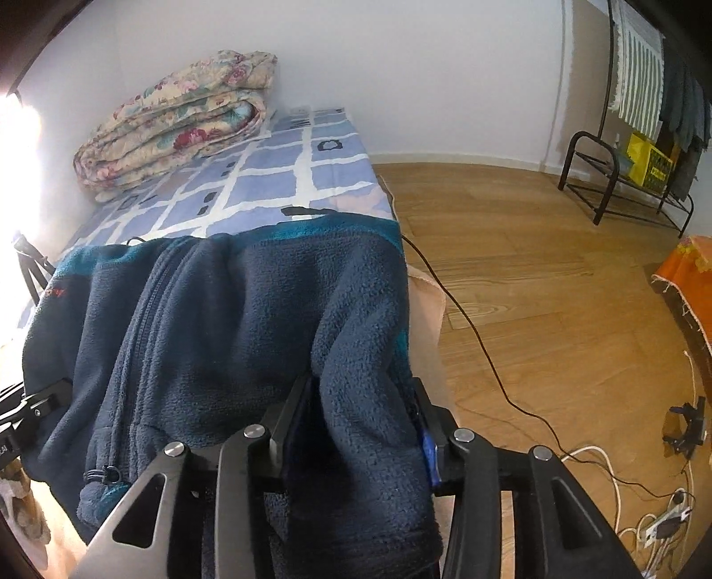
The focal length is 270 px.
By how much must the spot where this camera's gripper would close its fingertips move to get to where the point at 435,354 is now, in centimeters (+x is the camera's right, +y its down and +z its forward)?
(6.4, 0.1, 8.4)

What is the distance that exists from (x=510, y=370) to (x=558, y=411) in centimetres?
15.4

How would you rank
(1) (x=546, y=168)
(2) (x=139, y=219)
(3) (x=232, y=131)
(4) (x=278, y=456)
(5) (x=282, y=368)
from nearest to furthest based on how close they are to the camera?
(4) (x=278, y=456) → (5) (x=282, y=368) → (2) (x=139, y=219) → (3) (x=232, y=131) → (1) (x=546, y=168)

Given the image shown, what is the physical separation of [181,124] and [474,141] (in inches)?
52.68

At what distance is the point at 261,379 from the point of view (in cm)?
12.0

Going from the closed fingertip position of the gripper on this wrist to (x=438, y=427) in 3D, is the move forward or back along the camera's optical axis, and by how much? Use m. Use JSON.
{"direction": "back", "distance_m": 0.050}

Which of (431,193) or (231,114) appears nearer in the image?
(231,114)

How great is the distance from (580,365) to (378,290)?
69.3 centimetres

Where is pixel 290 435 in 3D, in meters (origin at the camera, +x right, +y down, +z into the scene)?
(-0.020, 0.040, 0.078)

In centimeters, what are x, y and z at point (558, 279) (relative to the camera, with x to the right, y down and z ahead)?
(63.5, -8.8, 68.2)

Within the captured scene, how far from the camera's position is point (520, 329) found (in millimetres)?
580

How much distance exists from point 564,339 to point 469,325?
28.7cm

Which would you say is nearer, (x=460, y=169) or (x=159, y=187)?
(x=159, y=187)

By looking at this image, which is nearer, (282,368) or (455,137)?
(282,368)

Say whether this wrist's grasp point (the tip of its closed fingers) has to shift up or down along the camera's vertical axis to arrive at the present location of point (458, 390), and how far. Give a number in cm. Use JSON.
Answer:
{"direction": "down", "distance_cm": 12.6}

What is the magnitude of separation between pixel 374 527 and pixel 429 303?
208mm

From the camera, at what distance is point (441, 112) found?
3.395ft

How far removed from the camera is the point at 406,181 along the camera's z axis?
1046 millimetres

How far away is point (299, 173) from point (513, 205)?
0.915 meters

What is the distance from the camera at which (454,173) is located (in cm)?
110.2

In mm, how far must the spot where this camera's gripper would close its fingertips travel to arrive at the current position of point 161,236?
439

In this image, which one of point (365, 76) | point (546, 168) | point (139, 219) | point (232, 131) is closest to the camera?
point (139, 219)

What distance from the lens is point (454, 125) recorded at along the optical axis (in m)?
1.088

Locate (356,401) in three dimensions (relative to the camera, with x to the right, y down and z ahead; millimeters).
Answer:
(0, 31, 89)

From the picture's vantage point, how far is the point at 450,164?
3.852 feet

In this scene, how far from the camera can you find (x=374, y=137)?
111.3cm

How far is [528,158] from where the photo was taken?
1211 mm
